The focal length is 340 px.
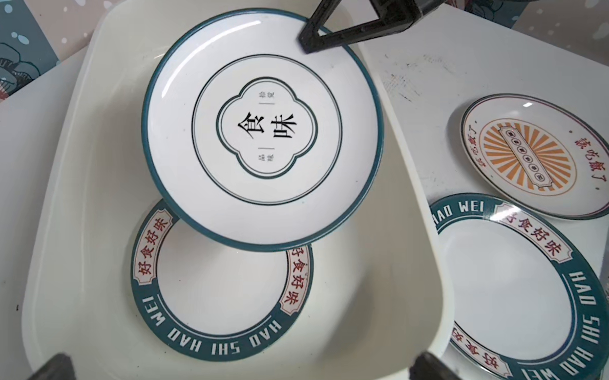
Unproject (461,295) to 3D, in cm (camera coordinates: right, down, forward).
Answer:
(14.9, 9.7, 38.3)

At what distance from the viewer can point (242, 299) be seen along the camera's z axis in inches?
13.07

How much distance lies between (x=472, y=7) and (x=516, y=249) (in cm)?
48.4

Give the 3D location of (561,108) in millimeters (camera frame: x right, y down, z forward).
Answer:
(334, -105, 530)

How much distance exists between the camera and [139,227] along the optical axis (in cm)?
35.3

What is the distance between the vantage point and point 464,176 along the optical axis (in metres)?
0.47

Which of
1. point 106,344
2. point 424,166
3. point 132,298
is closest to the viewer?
point 106,344

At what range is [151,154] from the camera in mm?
230

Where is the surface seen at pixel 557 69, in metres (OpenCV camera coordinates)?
(0.374, -0.173, 0.596)

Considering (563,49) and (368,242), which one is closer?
(368,242)

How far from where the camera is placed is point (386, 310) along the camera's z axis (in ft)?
1.15

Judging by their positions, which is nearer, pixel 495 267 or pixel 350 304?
pixel 350 304

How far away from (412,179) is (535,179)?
230mm

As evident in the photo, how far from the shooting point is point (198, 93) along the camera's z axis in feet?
0.85

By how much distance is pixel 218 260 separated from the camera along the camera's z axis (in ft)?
1.13

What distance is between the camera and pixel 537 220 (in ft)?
1.41

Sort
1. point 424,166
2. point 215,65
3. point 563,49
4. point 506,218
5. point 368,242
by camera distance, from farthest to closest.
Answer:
point 563,49
point 424,166
point 506,218
point 368,242
point 215,65

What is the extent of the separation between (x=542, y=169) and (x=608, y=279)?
0.417 ft

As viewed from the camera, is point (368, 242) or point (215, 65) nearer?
point (215, 65)

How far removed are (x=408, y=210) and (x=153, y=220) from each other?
250mm

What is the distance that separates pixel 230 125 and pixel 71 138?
0.557ft

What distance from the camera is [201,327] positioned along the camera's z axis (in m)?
0.31

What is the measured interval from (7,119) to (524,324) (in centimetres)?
63.5
